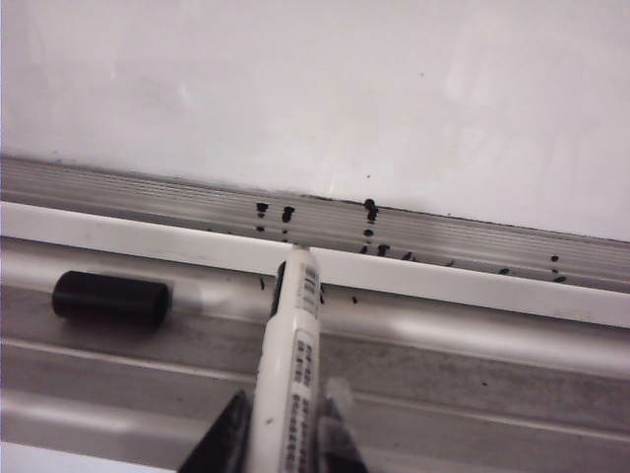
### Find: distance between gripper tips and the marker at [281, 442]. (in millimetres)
Approximately 12 mm.

